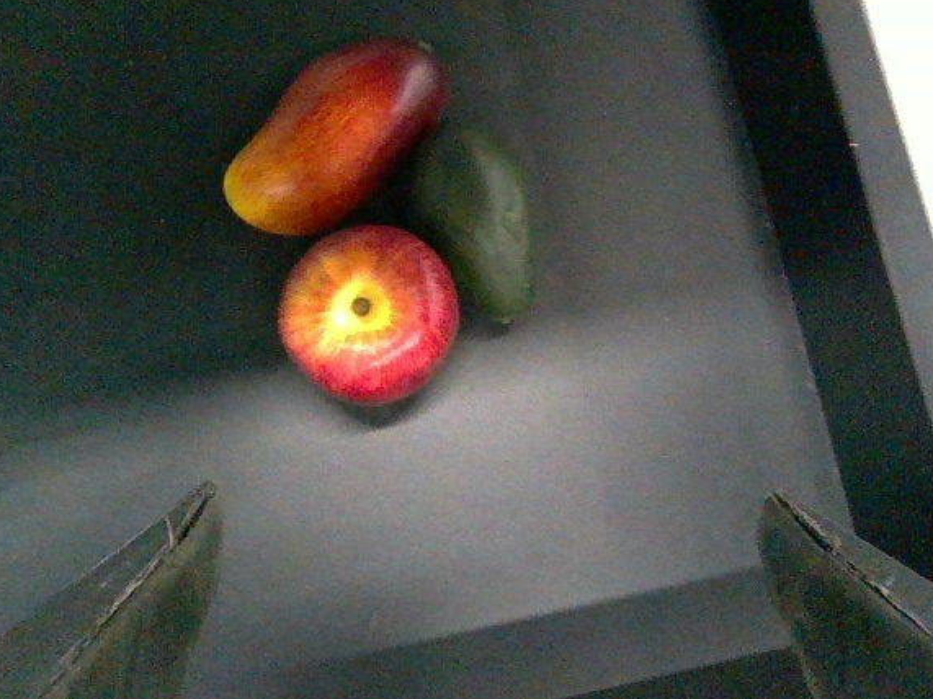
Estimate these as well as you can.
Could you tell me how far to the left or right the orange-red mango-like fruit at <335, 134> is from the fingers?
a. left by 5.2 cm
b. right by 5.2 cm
a
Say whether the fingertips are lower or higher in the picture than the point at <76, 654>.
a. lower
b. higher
b
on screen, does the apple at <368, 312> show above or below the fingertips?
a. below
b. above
b
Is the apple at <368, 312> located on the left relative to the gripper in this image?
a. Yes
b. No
a
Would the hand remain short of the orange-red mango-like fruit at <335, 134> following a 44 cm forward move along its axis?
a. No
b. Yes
a
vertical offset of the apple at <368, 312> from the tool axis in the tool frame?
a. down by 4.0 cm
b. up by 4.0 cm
a
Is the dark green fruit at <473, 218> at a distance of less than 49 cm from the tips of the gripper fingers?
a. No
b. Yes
b
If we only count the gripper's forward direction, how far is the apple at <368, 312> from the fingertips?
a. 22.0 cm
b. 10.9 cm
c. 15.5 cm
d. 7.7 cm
c
